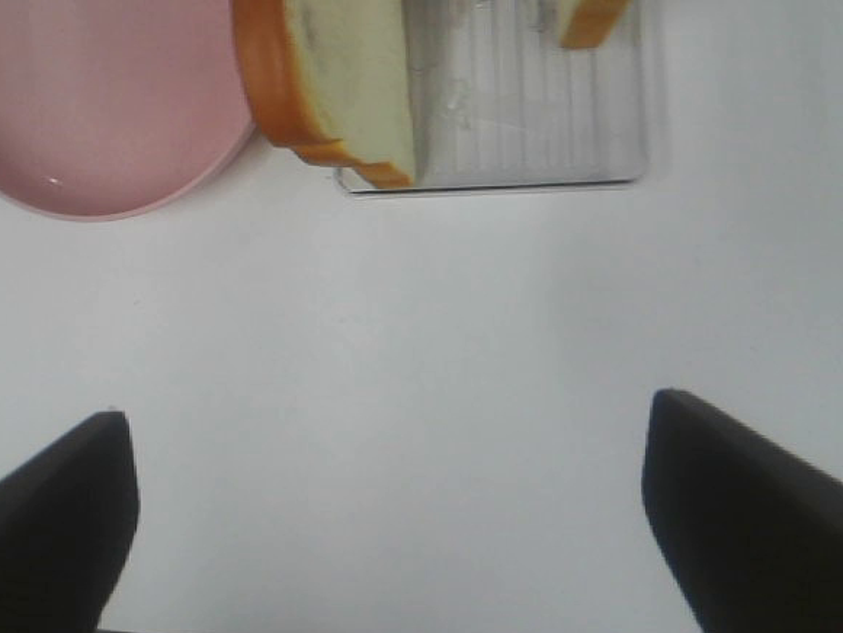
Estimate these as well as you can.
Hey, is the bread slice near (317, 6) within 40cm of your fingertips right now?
yep
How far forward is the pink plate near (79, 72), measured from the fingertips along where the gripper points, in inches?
12.1in
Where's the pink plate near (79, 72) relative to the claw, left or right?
left
